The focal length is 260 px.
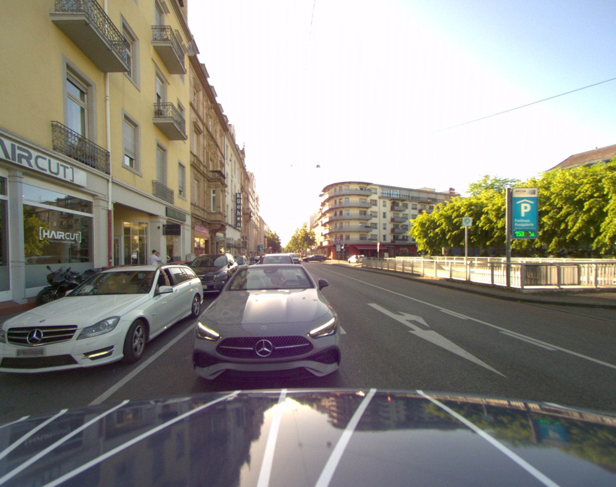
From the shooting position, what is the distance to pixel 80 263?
9.71 m

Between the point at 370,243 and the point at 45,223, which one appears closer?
the point at 45,223

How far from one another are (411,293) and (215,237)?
1924cm

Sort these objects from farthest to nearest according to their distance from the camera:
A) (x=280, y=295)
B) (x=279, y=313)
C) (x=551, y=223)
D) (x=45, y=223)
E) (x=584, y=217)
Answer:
(x=551, y=223)
(x=584, y=217)
(x=45, y=223)
(x=280, y=295)
(x=279, y=313)

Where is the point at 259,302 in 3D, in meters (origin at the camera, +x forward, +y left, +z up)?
(3.86, 0.75, -0.88)

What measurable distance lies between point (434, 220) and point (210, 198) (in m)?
25.8

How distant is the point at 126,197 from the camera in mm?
10691

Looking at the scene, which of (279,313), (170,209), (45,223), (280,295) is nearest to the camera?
(279,313)

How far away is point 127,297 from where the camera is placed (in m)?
5.24

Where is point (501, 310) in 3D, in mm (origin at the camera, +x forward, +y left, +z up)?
(8332, -5706, -2032)

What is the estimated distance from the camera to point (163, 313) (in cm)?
460

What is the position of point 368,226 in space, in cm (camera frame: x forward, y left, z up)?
(6287, -1363, 384)

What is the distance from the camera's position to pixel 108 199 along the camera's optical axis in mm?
9455

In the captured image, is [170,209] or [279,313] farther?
[170,209]

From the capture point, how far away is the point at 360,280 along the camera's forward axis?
53.7ft

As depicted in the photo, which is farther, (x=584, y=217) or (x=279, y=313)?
(x=584, y=217)

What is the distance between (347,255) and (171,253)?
45357 mm

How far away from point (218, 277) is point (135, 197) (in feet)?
19.9

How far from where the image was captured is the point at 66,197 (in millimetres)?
7831

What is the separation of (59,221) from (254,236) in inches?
1983

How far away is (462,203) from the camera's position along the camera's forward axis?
2938 centimetres

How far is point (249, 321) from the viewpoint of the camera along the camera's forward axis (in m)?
3.10

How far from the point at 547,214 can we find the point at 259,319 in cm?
2646
